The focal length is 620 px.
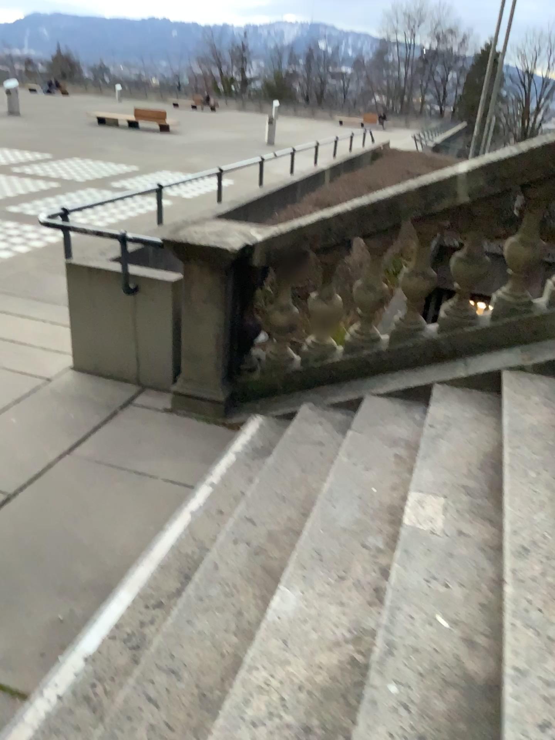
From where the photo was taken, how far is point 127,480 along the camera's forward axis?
3248 mm

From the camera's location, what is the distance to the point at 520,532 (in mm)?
1982

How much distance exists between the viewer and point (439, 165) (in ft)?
10.5

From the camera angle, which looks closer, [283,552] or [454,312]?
[283,552]

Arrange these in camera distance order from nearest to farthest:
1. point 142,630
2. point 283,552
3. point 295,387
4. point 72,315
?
point 142,630
point 283,552
point 295,387
point 72,315

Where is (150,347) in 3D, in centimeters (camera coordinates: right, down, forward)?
(-84, -10, 410)

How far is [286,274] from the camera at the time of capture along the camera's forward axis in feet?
12.1

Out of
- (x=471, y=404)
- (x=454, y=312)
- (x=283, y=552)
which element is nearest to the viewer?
(x=283, y=552)

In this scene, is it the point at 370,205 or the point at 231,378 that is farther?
the point at 231,378

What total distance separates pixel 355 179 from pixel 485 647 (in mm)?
2529

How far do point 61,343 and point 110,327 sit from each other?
2.64 feet

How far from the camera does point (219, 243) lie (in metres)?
3.56

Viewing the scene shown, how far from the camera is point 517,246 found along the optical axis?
10.5ft

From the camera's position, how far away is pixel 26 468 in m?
3.26

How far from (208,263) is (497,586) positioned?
2.31 metres

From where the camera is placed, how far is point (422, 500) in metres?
2.33

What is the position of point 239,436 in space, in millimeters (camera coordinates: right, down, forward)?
(-211, 432, 3572)

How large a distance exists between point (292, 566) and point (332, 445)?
1.07m

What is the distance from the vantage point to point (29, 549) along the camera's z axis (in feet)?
8.96

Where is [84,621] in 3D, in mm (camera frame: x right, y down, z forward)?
(-742, 1000, 2377)

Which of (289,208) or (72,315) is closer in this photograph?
(289,208)

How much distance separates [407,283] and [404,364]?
1.54 ft

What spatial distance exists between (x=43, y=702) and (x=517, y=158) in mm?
3022
